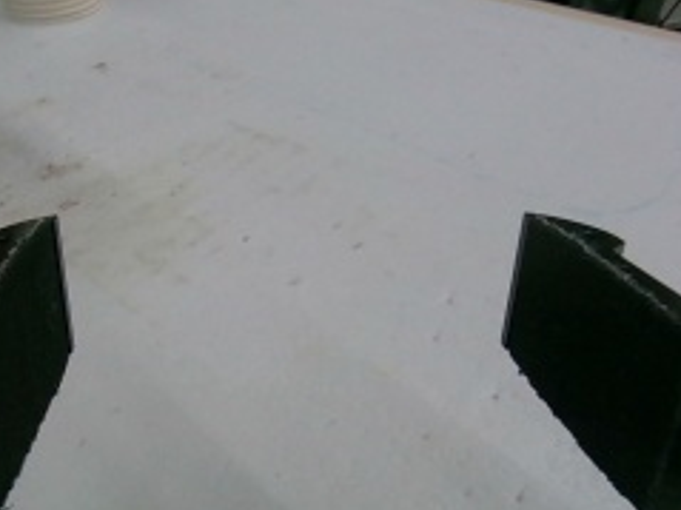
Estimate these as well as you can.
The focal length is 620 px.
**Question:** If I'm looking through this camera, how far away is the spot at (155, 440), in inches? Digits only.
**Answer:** 6.9

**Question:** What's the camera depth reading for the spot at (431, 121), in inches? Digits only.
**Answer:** 12.9

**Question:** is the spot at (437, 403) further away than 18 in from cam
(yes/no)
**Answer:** No

